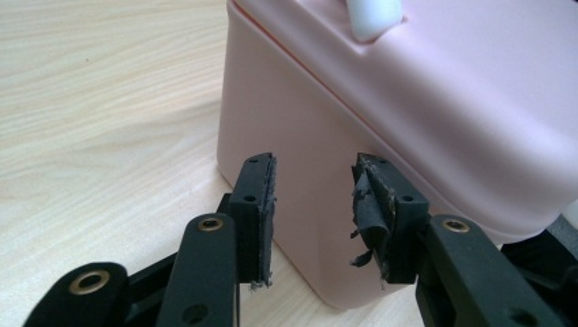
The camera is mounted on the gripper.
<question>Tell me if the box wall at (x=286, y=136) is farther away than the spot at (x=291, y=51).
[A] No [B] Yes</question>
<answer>[B] Yes</answer>
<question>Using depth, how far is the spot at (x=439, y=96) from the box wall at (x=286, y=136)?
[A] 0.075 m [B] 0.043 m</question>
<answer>[A] 0.075 m</answer>
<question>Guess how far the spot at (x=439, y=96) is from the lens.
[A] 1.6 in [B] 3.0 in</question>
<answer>[B] 3.0 in</answer>
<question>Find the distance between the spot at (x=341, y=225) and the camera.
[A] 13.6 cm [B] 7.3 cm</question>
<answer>[A] 13.6 cm</answer>
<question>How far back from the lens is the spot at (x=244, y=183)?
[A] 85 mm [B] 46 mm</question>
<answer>[A] 85 mm</answer>
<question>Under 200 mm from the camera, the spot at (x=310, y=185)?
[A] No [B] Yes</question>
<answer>[B] Yes</answer>
